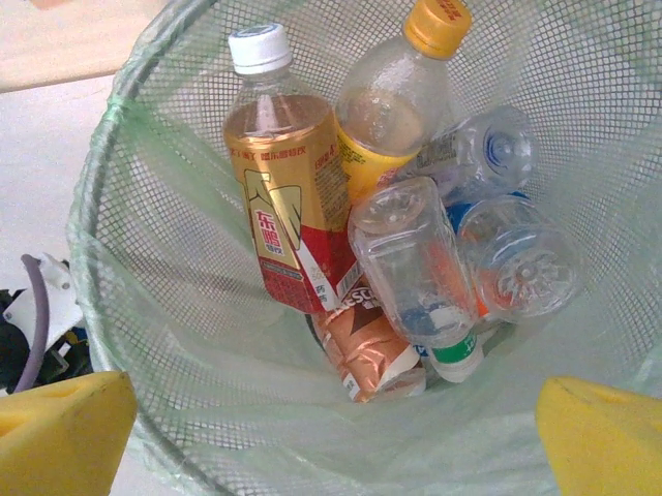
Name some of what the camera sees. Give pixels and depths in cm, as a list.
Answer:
- bin [124,248]: 19.1 cm

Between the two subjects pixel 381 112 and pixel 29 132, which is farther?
pixel 29 132

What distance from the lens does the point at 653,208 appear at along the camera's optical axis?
174 mm

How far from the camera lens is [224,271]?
0.267 meters

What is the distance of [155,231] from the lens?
0.696 ft

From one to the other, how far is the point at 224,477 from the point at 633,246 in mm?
203

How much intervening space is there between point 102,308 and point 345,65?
0.609 feet

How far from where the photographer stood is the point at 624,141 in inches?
7.39

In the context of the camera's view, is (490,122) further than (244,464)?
Yes

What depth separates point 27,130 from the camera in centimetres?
59.0

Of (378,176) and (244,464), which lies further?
(378,176)

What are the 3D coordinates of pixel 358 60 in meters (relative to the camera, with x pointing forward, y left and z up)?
(0.242, -0.018, 0.112)

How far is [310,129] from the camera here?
8.58 inches

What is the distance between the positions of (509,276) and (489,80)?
0.383 feet

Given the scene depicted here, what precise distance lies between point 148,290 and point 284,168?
0.094 m

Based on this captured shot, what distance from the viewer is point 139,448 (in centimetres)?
14.9

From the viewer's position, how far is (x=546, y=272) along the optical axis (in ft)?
0.803

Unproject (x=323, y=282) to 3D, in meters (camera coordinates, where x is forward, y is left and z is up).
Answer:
(0.269, 0.004, -0.023)
